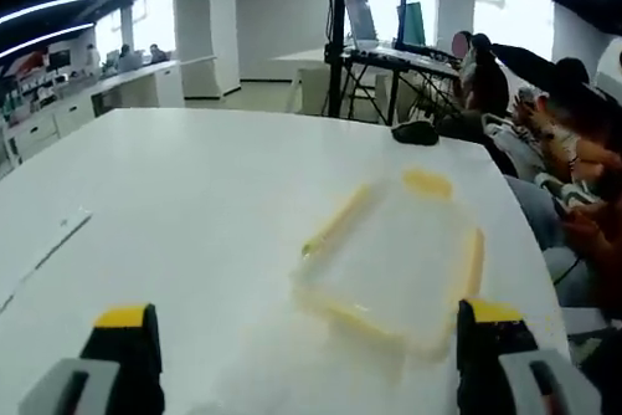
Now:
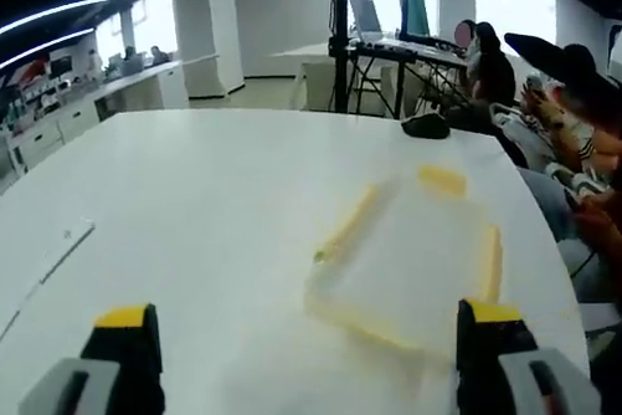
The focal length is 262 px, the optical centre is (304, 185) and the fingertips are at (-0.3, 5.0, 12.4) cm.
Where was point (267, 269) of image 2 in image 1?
[258, 261]
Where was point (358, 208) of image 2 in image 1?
[346, 206]
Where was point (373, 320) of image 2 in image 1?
[361, 312]
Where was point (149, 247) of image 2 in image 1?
[145, 240]
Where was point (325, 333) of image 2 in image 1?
[313, 323]
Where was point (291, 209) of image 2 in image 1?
[282, 207]
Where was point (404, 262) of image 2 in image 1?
[389, 259]
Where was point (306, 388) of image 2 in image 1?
[294, 374]
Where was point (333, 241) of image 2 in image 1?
[320, 235]
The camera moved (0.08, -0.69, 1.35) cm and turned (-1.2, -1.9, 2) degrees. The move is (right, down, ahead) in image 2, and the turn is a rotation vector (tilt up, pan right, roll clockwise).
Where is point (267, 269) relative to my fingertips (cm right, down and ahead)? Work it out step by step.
Match in image 1: (258, 261)
Lens distortion: small
With the camera's turn undone = (258, 261) rotated by (1.2, 1.9, -2) degrees = (270, 256)
Parallax in y = 256 - 269 = -13 px
Pixels from centre = 256 - 185 = 71 px
Depth = (focal length * move down - pixels from centre * move ahead) / parallax = (262 * (-0.69) - 71 * 1.35) / (-13) = (-180.78 - 95.85) / (-13) = -276.63 / (-13) = 21.3 cm
Right of the camera ~ -3.1 cm
Down from the camera ~ 7.1 cm
From the fingertips = (right, down, depth) - fingertips = (-3.1, 7.1, 21.3) - (-0.3, 5.0, 12.4) = (-2.8, 2.1, 8.9) cm
Is that point where the fingertips would close? no
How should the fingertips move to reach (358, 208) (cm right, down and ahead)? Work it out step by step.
Match in image 1: (346, 206)
Lens distortion: small
With the camera's turn undone = (346, 206) rotated by (1.2, 1.9, -2) degrees = (356, 199)
Parallax in y = 199 - 208 = -9 px, too small to triangulate
Depth ~ 26.4 cm
Right of the camera = (x - centre x) * depth / focal length = (358 - 304) * 26.4 / 262 = 5.4 cm
Down from the camera = (y - centre y) * depth / focal length = (208 - 185) * 26.4 / 262 = 2.3 cm
From the fingertips = (right, down, depth) - fingertips = (5.4, 2.3, 26.4) - (-0.3, 5.0, 12.4) = (5.7, -2.7, 14.0) cm
Is that point where the fingertips would close? no
